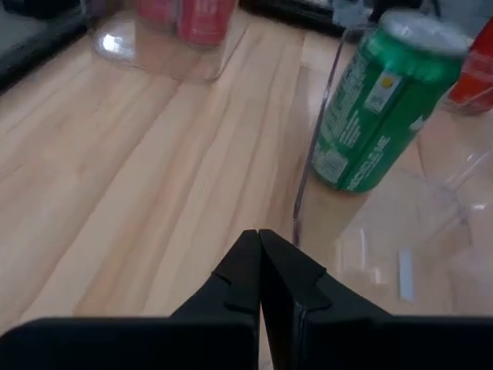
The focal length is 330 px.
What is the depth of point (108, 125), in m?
0.29
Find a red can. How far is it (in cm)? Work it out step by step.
Location: (203, 16)
Opposite edges: (178, 23), (228, 23)
Size in pixels = 228 - 178 = 50 px
Real size ≈ 5.7 cm
Depth = focal length * real size / size in pixels = 330 * 5.7 / 50 = 37.6 cm
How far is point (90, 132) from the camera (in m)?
0.28
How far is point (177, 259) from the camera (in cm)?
21.5
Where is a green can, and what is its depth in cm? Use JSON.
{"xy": [402, 72], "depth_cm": 20.0}
